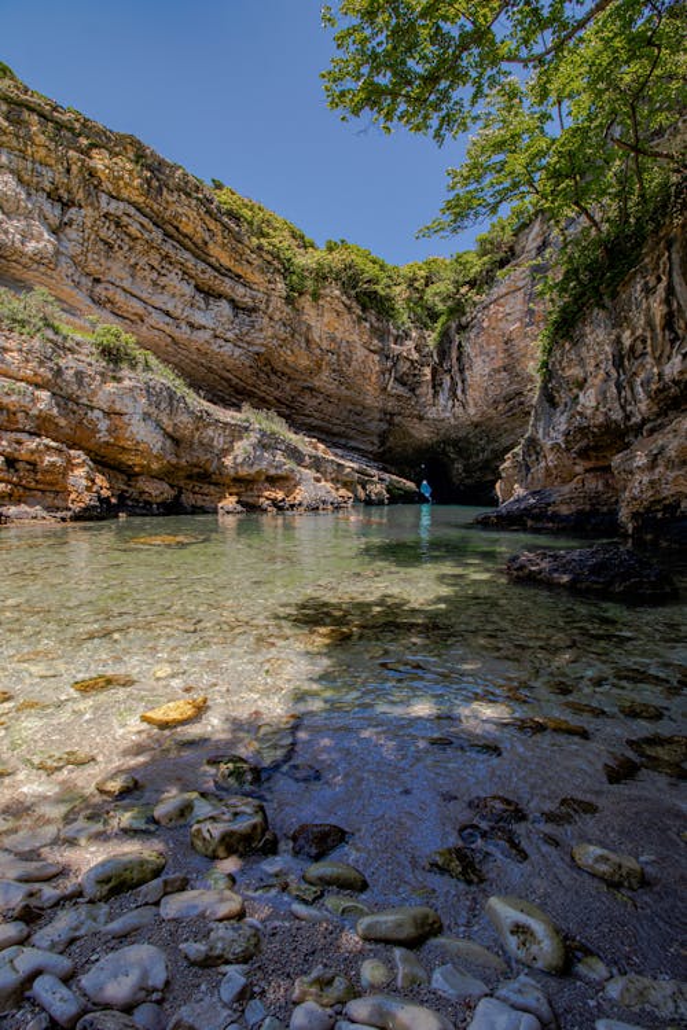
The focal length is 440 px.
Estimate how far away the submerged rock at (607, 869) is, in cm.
151.4
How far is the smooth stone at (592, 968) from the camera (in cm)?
114.6
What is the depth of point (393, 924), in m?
1.266
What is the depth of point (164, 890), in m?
1.408
